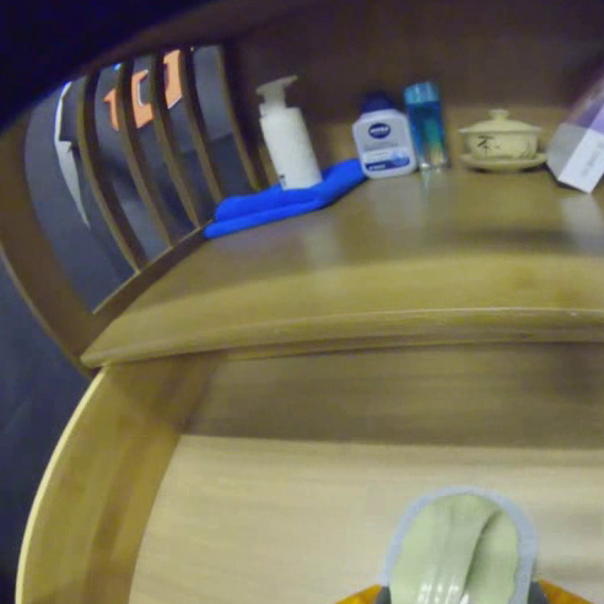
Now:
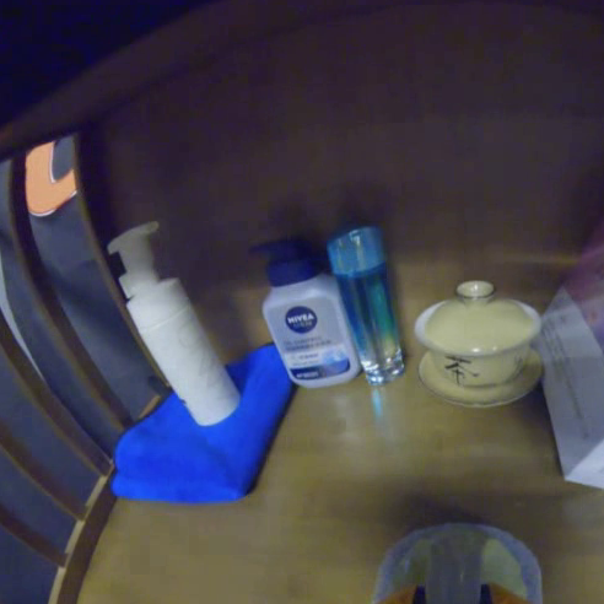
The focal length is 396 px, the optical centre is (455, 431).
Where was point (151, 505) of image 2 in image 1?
[232, 233]
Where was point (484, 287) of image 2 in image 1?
[504, 112]
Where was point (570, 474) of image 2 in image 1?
[561, 180]
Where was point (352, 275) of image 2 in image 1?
[417, 105]
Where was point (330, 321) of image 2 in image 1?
[399, 131]
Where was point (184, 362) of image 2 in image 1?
[291, 148]
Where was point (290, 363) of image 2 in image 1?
[365, 159]
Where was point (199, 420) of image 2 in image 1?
[288, 186]
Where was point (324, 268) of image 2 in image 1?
[399, 104]
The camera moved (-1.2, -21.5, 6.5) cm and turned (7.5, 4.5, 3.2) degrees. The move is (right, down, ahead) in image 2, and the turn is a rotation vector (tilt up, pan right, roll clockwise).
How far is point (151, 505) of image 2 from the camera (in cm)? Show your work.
Same point in image 1: (232, 233)
Lens distortion: too large to triangulate
Estimated depth ≈ 20.5 cm
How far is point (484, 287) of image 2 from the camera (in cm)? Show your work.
Same point in image 1: (504, 112)
Lens distortion: too large to triangulate
Estimated depth ≈ 22.6 cm
